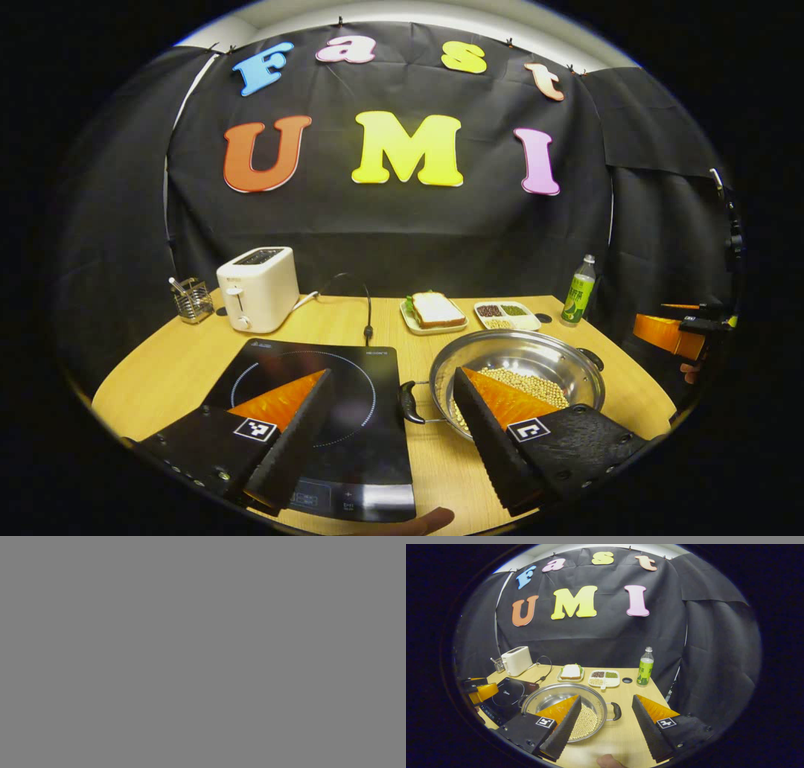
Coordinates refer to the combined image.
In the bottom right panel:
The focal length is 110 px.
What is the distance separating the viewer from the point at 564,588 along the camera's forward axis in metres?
0.620

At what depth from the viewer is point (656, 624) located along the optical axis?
0.683 metres

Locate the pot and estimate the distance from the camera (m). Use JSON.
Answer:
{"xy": [550, 698], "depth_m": 0.316}

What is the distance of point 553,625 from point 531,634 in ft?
0.769

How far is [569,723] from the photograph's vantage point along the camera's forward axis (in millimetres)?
82

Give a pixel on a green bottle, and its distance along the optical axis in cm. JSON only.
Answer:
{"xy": [645, 667], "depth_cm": 41.7}

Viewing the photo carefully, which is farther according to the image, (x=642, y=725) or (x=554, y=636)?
(x=554, y=636)

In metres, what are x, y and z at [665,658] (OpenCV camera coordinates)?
(0.488, 0.027, 0.737)

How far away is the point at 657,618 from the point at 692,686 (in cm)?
63.6

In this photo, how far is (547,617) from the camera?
683mm

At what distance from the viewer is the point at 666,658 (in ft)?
2.408

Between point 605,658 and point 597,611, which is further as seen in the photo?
point 605,658

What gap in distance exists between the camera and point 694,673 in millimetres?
514

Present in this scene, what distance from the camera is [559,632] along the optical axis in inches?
28.72

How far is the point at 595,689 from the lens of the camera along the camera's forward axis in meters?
0.457

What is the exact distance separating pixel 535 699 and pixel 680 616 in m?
1.062

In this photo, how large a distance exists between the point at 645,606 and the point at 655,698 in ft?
2.235

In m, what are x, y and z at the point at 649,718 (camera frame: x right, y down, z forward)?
(0.043, 0.069, 0.077)

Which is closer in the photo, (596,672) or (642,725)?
(642,725)
